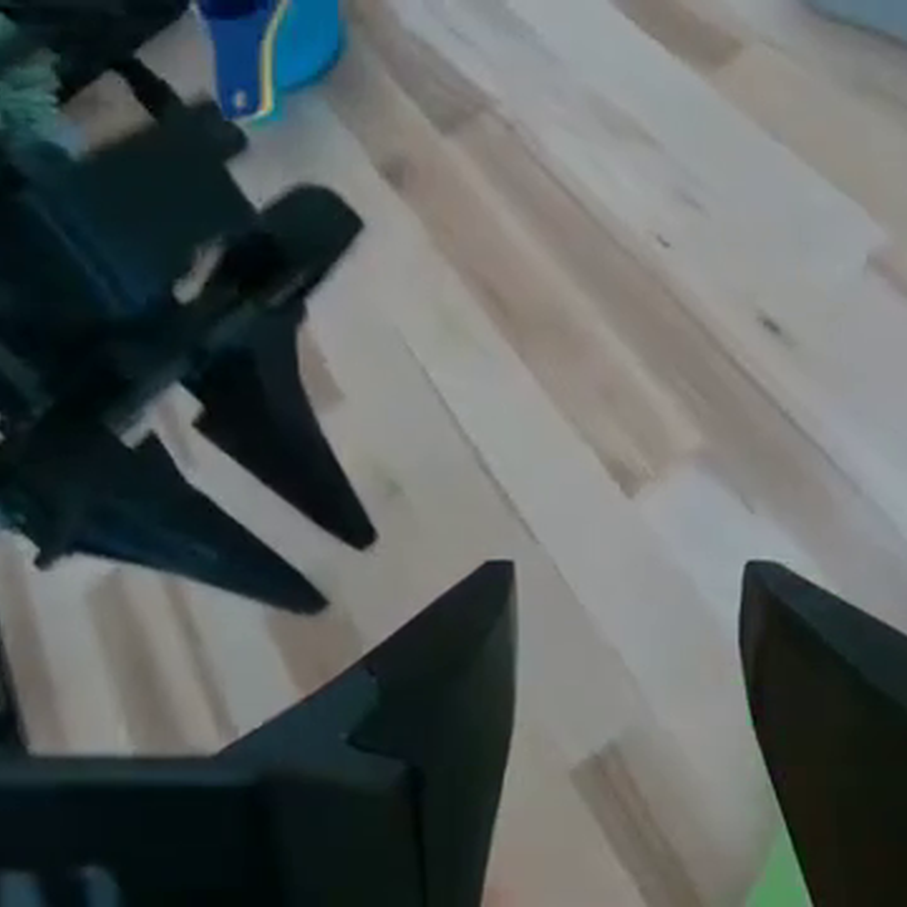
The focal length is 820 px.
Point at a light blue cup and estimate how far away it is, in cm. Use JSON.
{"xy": [283, 51], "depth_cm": 52.0}
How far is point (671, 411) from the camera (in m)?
0.38
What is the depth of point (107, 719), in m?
0.40
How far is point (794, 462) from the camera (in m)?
0.35
